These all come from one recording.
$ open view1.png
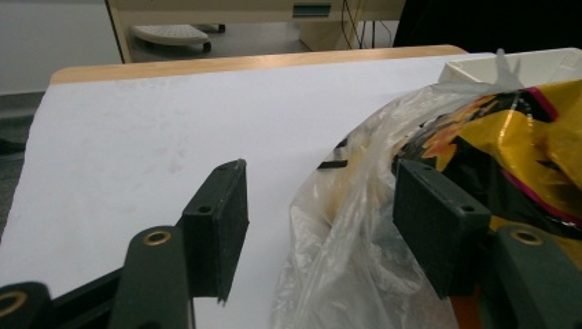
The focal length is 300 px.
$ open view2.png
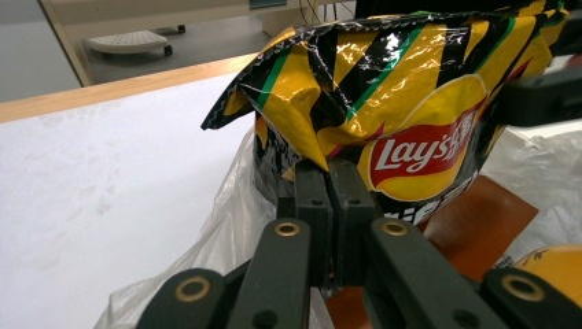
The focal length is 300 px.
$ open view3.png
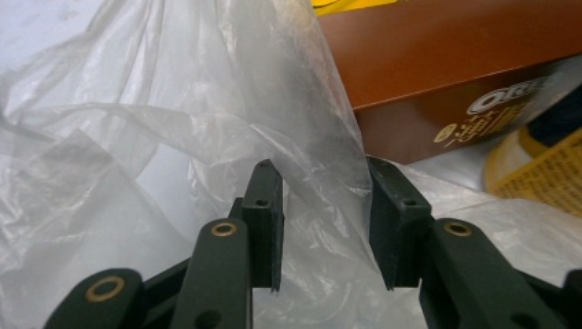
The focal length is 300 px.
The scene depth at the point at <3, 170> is 12.1 centimetres.
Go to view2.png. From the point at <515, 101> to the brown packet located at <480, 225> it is 12.5 centimetres.
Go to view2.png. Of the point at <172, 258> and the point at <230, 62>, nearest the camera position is the point at <172, 258>.
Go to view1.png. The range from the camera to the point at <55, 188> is 24.2 centimetres.
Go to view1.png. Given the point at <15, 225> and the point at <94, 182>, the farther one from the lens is the point at <94, 182>.
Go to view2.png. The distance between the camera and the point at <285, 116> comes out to 9.5 centimetres.
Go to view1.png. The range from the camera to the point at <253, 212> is 25.0 centimetres.
